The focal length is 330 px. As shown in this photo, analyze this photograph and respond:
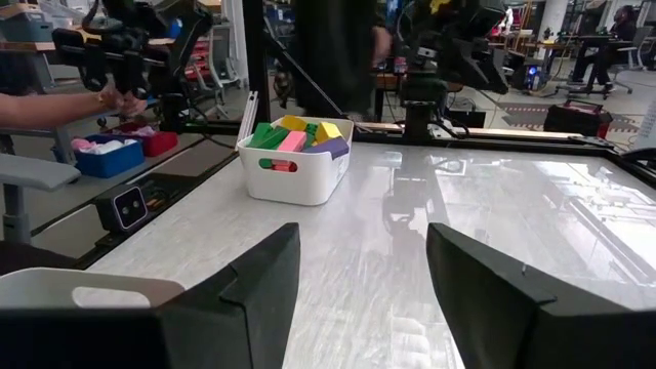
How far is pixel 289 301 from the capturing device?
92 millimetres

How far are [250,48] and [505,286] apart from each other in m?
0.753

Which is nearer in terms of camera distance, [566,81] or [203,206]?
[203,206]

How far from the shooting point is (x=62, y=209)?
221.4 centimetres

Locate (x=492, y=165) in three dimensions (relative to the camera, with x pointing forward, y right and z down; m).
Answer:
(0.630, 0.312, -0.038)

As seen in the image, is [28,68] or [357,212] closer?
[357,212]

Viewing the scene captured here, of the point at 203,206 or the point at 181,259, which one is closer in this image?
the point at 181,259

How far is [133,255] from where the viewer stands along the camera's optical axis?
0.375 meters

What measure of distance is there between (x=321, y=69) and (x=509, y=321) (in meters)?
0.774

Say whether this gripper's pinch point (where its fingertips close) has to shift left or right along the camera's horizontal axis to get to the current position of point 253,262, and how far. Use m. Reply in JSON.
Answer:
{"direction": "left", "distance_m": 0.027}

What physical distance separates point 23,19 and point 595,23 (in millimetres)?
5412

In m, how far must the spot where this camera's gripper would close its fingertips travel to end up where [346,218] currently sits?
0.342

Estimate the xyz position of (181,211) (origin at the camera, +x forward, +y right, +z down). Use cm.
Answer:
(46.8, -20.2, 3.6)

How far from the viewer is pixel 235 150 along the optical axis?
71.2 cm

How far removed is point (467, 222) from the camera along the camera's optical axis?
44.1 cm

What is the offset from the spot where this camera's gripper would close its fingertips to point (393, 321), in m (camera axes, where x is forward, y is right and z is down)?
(0.180, 0.047, 0.098)

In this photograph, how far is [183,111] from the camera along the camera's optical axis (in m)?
0.836

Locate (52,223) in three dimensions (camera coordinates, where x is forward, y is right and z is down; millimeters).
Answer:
(2043, -1679, 233)

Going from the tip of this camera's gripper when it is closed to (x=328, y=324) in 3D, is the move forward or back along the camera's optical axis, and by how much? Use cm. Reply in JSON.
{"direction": "forward", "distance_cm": 17.8}

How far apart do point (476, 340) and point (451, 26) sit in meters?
0.523

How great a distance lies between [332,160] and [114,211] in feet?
0.904

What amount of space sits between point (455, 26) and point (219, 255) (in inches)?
18.03

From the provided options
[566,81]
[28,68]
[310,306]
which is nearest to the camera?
[310,306]

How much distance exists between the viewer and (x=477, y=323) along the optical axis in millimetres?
78

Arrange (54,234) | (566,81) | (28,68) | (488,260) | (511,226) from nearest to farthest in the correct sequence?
(488,260) < (511,226) < (54,234) < (28,68) < (566,81)

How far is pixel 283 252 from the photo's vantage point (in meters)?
0.083

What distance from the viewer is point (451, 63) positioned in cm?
47.0
